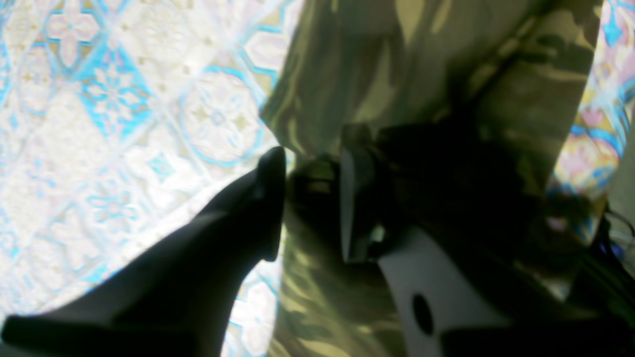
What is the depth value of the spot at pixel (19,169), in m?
0.294 m
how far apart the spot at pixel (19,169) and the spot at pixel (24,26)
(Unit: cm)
15.2 cm
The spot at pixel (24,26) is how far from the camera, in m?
0.247 m
